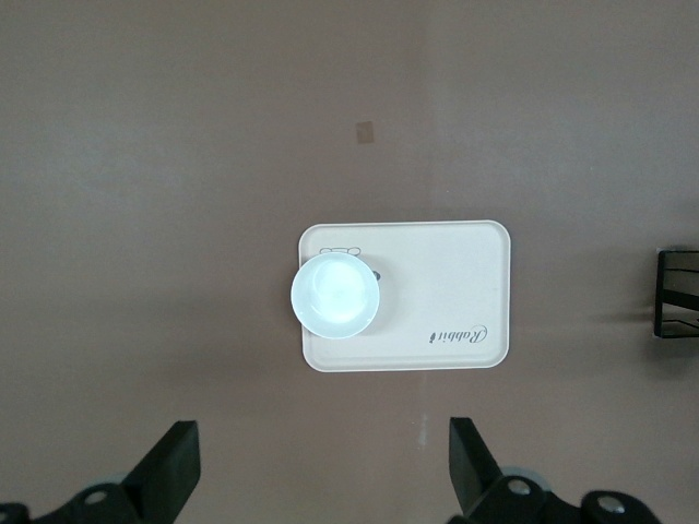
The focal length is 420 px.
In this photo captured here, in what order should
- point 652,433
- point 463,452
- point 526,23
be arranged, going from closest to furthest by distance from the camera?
point 463,452 < point 526,23 < point 652,433

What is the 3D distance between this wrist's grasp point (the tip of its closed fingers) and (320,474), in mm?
562

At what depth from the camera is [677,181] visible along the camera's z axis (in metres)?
0.607

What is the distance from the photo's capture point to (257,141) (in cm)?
60.2

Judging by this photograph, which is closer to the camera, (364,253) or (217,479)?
(364,253)

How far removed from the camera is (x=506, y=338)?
632mm

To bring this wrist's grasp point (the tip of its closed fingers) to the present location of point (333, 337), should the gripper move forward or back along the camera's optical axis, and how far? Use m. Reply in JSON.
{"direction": "forward", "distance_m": 0.419}

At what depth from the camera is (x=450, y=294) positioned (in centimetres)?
62.5

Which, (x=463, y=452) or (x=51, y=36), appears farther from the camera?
(x=51, y=36)

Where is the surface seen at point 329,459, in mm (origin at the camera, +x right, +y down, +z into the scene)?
(-37, 300, 656)

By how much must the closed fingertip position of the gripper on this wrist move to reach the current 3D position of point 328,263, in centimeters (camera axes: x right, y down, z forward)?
(-2.5, -6.7, 43.4)

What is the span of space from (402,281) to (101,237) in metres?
0.448

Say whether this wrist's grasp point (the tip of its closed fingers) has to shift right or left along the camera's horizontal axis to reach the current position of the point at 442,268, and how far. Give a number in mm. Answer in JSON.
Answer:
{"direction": "right", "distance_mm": 142}

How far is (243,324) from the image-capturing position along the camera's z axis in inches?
24.91

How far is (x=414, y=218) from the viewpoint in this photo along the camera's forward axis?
0.614 metres

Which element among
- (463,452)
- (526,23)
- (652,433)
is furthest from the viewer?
(652,433)

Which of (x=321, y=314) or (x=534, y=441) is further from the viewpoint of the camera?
(x=534, y=441)

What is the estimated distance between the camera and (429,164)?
605mm

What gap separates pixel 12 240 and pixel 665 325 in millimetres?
974

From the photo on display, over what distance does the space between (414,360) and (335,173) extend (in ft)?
0.988

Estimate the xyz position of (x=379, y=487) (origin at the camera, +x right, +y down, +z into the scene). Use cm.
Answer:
(4.2, 34.7, 66.1)

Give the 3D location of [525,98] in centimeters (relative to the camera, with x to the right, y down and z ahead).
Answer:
(24.4, -23.7, 59.4)

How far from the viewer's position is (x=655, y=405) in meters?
0.645

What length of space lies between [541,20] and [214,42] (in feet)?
1.493

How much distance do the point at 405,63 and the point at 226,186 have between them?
1.006 feet

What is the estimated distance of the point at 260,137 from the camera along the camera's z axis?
602 mm

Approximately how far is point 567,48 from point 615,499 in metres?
0.653
